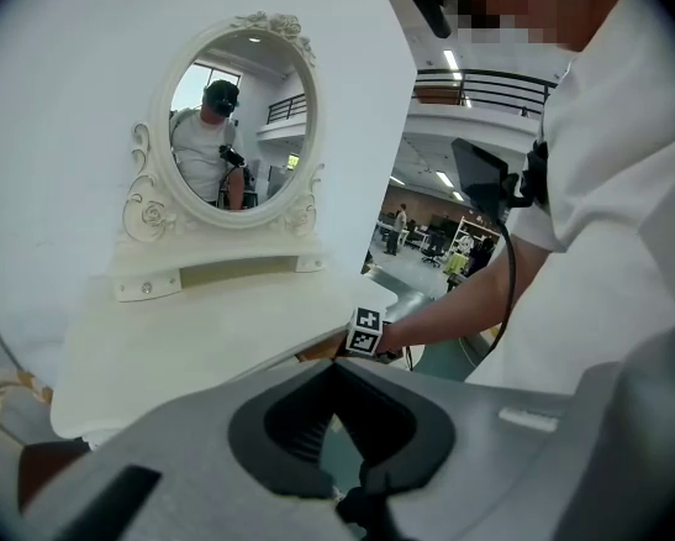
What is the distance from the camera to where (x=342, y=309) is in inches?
24.12

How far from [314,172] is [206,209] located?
416 millimetres

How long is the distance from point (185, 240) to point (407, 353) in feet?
2.294

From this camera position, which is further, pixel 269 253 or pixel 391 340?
pixel 269 253

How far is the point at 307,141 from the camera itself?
2.016ft

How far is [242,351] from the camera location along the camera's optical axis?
0.346 metres

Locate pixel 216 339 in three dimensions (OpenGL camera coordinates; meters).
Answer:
(-0.262, -0.150, -0.345)

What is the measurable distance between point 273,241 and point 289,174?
0.263 metres

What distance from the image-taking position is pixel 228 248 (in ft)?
1.720

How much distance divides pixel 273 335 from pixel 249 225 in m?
0.386

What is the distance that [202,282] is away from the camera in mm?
487

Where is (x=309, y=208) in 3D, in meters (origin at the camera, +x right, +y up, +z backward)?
(-0.115, 0.257, -0.735)

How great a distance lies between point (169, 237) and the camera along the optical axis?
416 millimetres

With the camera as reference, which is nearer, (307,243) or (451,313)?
(451,313)

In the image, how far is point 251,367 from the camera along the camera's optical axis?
1.053 feet

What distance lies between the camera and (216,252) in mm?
478

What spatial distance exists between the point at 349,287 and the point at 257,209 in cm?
47.2

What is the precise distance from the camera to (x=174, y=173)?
0.359 m

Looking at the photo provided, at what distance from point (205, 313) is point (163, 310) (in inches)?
4.23

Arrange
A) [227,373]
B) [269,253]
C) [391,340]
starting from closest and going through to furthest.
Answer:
1. [227,373]
2. [391,340]
3. [269,253]

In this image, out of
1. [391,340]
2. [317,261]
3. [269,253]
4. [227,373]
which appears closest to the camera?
[227,373]

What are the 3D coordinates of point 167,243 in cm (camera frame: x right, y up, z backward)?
(-48.3, 7.7, -40.9)
